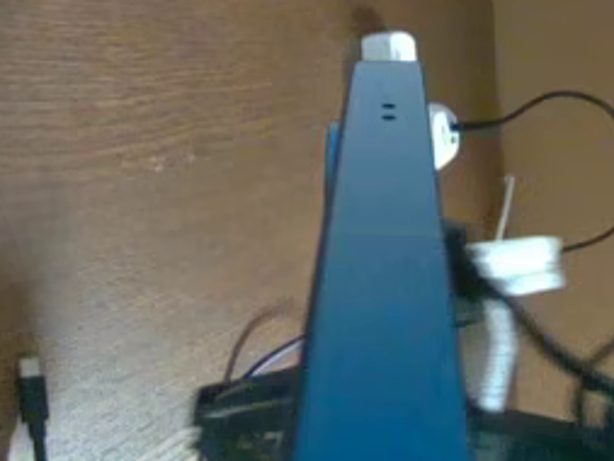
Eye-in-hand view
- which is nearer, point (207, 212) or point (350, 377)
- Point (350, 377).
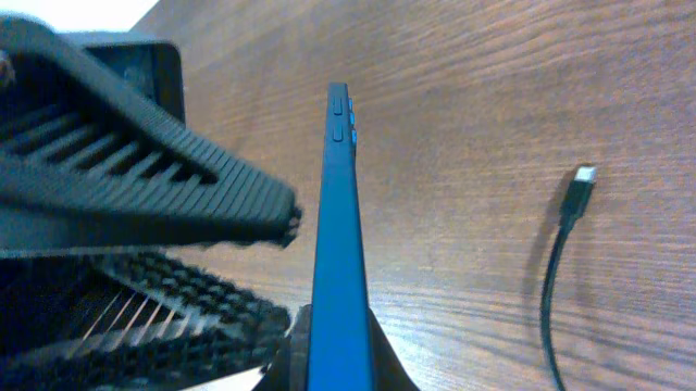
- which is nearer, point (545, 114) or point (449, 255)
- Point (545, 114).
